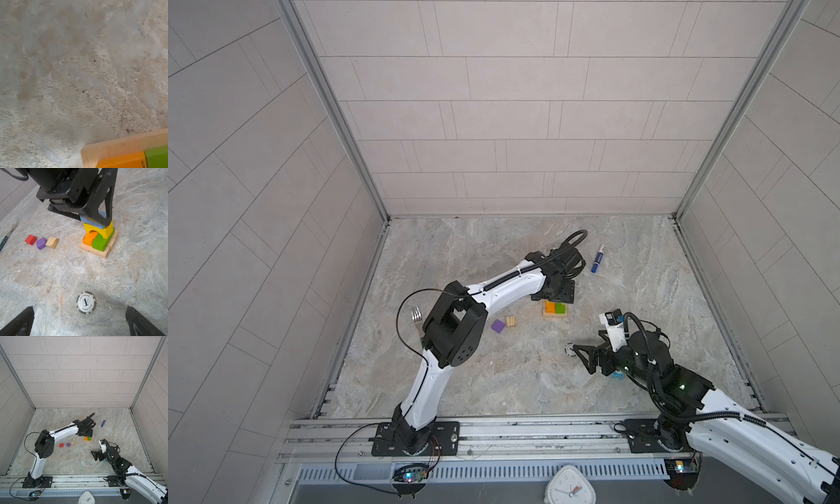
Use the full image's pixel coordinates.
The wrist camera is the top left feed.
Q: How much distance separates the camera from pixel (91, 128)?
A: Approx. 15.3 cm
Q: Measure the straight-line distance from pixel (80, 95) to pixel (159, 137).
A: Approx. 5.7 cm
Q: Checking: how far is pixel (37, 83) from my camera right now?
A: Approx. 15.9 cm
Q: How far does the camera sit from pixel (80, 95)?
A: Approx. 15.5 cm
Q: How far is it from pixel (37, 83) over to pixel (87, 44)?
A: Approx. 3.9 cm
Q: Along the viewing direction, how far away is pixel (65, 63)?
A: Approx. 15.7 cm
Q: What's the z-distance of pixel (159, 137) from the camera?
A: Approx. 13.1 cm
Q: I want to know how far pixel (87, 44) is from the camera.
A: Approx. 15.5 cm
